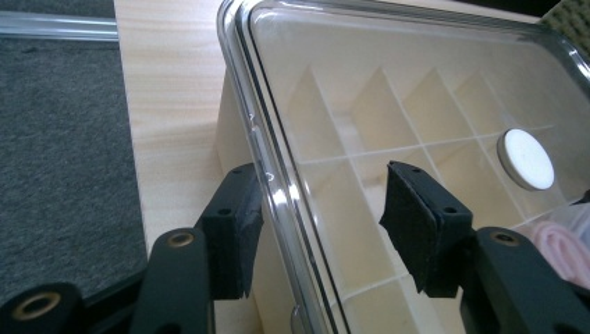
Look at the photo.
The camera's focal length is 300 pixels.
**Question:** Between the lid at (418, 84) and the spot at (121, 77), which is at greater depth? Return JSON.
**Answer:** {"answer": "spot at (121, 77)"}

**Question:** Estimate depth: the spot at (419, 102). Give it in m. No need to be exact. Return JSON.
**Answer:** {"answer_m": 0.25}

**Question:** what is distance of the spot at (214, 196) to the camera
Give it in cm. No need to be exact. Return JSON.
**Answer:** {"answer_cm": 8}

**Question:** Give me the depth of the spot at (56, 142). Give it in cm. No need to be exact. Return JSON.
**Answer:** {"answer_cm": 75}

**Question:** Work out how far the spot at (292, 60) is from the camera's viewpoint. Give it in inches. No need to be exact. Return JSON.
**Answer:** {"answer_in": 7}

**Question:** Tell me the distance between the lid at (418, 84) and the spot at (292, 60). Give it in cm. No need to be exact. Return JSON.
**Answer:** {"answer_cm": 12}

